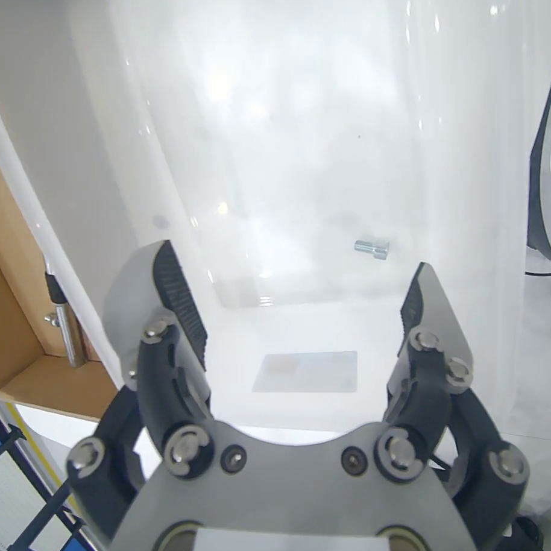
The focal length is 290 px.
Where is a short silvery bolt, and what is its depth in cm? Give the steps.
Position in the image: (373, 248)
Opposite edges: (354, 248), (388, 251)
Size in the image = √((388 − 354)² + (251 − 248)²) = 34 px
Physical size ≈ 2.1 cm
Distance = focal length × physical size / size in the image = 290 × 2.1 / 34 = 17.9 cm
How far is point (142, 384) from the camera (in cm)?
7.6
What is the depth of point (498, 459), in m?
0.06
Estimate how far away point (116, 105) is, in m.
0.19
